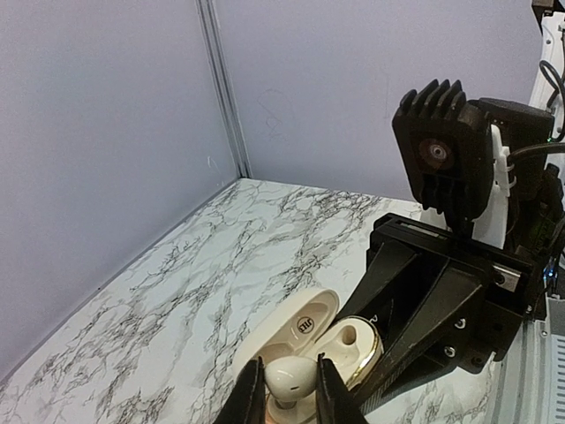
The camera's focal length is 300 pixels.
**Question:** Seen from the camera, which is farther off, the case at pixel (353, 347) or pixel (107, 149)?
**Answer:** pixel (107, 149)

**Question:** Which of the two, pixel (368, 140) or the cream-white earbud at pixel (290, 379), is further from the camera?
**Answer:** pixel (368, 140)

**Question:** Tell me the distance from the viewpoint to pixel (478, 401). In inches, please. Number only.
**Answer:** 10.2

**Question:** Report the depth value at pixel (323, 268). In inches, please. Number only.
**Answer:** 19.9

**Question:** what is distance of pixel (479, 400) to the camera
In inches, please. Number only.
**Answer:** 10.2

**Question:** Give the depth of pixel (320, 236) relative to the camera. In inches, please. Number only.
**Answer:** 22.9

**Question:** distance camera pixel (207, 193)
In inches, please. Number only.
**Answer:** 32.5

